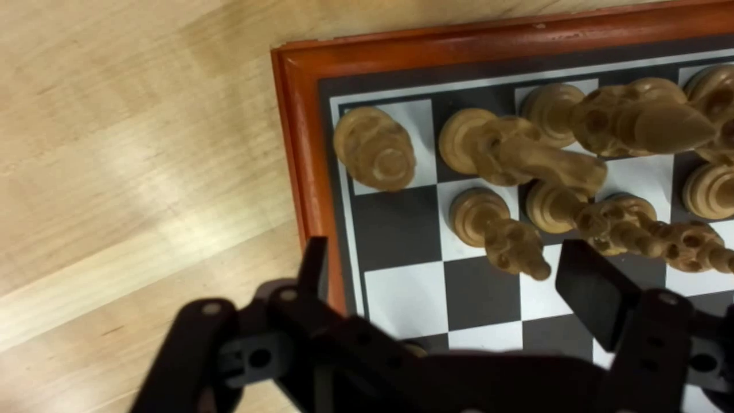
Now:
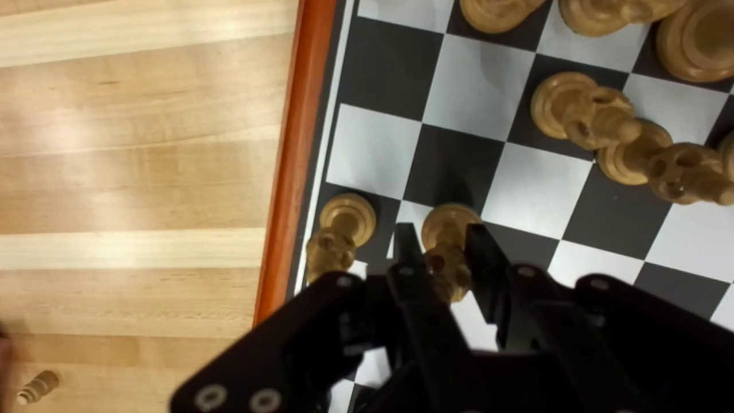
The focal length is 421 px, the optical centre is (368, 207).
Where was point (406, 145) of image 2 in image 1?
[435, 283]
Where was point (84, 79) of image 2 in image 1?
[84, 336]
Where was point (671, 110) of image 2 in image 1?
[638, 179]
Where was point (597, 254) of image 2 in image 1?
hidden
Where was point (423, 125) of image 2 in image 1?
[444, 262]
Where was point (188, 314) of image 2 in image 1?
out of view
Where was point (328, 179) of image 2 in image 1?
hidden
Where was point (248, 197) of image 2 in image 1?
hidden
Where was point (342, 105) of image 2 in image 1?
[365, 274]
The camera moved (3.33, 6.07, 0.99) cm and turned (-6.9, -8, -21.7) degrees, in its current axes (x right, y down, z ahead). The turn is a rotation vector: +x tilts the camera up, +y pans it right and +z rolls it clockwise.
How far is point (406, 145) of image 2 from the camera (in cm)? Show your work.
In image 1: (435, 283)
Lens distortion: small
Corrected for the turn = (435, 283) rotated by (6.9, 8, 21.7) degrees = (470, 265)
Parallax in y = 265 - 145 = 120 px
Pixels from centre = 265 - 207 = 58 px
Depth = (focal length × move down - pixels from centre × move ahead) / parallax = (421 × 6.07 - 58 × 0.99) / 120 = (2555.47 - 57.42) / 120 = 2498.05 / 120 = 20.8 cm
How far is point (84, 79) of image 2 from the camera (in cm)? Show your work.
In image 1: (84, 336)
Lens distortion: small
Corrected for the turn = (84, 336) rotated by (6.9, 8, 21.7) degrees = (150, 183)
Parallax in y = 183 - 79 = 104 px
Pixels from centre = 183 - 207 = -24 px
Depth = (focal length × move down - pixels from centre × move ahead) / parallax = (421 × 6.07 - (-24) × 0.99) / 104 = (2555.47 - (-23.76)) / 104 = 2579.23 / 104 = 24.8 cm
